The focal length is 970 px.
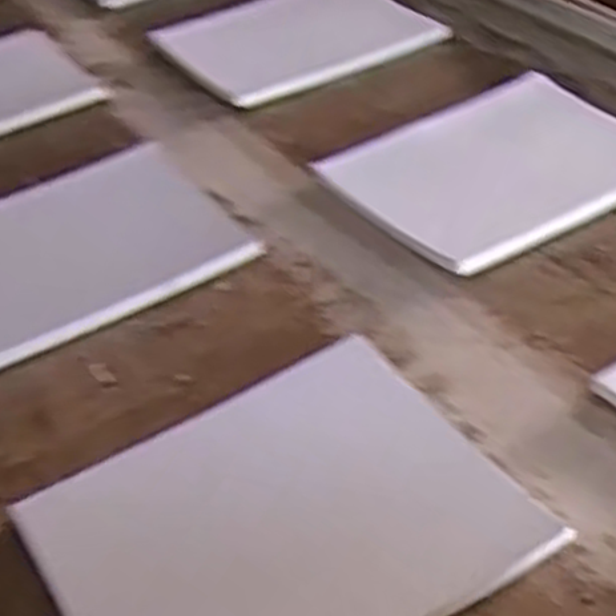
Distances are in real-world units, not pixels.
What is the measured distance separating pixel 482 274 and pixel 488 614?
1.042ft

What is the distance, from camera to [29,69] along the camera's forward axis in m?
1.184

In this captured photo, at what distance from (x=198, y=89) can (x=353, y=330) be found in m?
0.450

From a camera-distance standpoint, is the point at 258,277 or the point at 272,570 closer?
the point at 272,570

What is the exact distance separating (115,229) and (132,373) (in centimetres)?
26.5

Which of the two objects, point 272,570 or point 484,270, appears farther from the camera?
point 484,270

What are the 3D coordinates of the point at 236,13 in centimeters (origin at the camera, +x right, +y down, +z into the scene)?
(-8.8, -36.6, 123.4)

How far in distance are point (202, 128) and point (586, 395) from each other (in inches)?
21.23

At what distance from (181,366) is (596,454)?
31.5cm

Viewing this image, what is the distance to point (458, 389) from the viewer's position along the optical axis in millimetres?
694

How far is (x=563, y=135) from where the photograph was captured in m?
0.878

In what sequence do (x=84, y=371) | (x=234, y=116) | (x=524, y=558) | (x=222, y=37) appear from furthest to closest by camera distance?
(x=222, y=37) → (x=234, y=116) → (x=84, y=371) → (x=524, y=558)

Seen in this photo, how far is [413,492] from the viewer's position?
1.967ft

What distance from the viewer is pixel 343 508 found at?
1.938 feet

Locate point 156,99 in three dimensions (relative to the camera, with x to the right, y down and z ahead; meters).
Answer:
(-0.163, -0.226, 1.077)

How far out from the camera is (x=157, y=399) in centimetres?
72.7

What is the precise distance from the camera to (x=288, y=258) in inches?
32.67

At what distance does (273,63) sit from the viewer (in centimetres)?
111.1

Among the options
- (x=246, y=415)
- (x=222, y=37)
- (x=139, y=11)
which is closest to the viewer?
(x=246, y=415)

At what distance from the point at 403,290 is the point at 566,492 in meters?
0.243

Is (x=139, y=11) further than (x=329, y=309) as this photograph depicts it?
Yes

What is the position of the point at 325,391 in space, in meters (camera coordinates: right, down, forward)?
(0.012, 0.058, 0.666)

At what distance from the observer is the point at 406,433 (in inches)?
25.02
